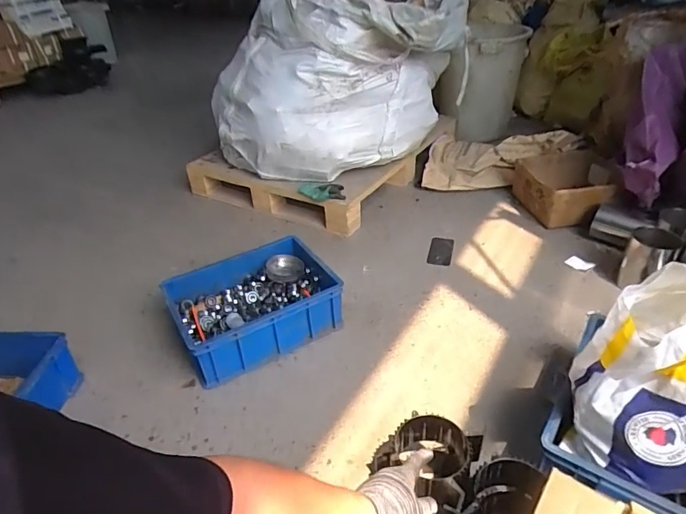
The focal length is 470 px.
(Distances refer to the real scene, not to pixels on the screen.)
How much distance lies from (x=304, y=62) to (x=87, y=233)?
114.9cm

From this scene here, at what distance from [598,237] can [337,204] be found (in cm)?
83.3

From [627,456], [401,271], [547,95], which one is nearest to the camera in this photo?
[627,456]

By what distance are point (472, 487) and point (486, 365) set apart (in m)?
0.425

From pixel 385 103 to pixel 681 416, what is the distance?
120.7cm

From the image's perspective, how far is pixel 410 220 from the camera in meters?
1.625

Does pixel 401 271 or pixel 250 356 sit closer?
pixel 250 356

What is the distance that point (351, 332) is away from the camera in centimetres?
121.1

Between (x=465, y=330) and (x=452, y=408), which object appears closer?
(x=452, y=408)

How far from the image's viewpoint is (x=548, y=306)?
126.2 centimetres

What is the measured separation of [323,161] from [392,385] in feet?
2.650

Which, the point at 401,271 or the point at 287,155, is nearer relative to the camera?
the point at 401,271

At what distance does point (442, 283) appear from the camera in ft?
4.460

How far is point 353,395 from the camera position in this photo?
3.460ft

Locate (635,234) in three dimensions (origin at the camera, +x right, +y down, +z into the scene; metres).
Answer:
(0.793, -0.061, 1.276)

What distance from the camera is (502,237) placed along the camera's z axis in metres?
1.531

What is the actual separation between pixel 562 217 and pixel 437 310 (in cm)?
57.9

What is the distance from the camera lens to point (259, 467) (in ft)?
1.416

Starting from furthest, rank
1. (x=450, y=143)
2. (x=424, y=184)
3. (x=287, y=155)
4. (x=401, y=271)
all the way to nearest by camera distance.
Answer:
(x=450, y=143) → (x=424, y=184) → (x=287, y=155) → (x=401, y=271)

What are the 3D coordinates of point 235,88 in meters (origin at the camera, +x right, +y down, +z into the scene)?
(-0.365, -0.574, 1.601)

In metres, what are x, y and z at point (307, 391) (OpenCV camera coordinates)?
(-0.080, 0.306, 1.068)

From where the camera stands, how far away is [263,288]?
1.273 meters

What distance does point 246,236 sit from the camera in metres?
1.673
